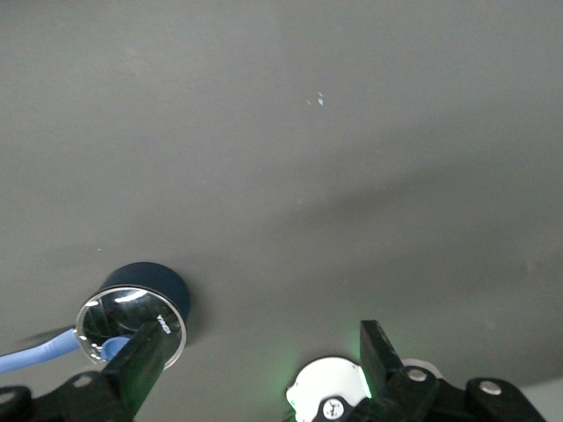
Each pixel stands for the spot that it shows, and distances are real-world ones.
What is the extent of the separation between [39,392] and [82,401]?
773 millimetres

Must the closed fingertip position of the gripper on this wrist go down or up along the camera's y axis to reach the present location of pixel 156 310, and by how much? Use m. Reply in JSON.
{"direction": "down", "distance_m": 0.093}

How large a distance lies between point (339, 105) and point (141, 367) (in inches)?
19.07

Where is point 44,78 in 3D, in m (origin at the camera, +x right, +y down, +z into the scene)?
(-0.342, -0.194, 0.482)

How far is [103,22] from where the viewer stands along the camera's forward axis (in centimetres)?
46.3

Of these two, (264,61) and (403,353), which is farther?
(403,353)

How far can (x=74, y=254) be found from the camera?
1.899ft

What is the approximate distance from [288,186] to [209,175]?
5.14 inches

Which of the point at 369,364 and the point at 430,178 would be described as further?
the point at 430,178

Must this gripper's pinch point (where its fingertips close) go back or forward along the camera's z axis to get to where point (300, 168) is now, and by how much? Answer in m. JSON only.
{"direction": "forward", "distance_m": 0.396}

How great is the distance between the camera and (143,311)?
54.9 centimetres

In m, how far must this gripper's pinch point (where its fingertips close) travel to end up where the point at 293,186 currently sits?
0.421

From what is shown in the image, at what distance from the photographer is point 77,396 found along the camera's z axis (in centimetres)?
9.7

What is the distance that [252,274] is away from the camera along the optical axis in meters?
0.621

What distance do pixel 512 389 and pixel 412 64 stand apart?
1.716ft

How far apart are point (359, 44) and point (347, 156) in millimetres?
168

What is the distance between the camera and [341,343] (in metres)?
0.692

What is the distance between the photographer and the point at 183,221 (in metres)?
0.575

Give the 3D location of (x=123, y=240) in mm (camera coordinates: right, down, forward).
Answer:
(-274, 44, 578)

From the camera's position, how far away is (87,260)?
58.5cm

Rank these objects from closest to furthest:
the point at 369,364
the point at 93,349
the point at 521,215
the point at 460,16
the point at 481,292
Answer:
1. the point at 369,364
2. the point at 460,16
3. the point at 93,349
4. the point at 521,215
5. the point at 481,292

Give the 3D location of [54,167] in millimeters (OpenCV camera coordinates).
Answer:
(-359, -74, 526)

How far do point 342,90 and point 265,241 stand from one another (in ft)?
0.912

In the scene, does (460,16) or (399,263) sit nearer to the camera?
(460,16)

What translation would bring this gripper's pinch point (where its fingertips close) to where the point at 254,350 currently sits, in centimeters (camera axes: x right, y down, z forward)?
(-4.9, 21.0, 51.8)

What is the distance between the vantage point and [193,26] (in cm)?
47.5

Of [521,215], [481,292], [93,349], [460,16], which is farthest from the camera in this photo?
[481,292]
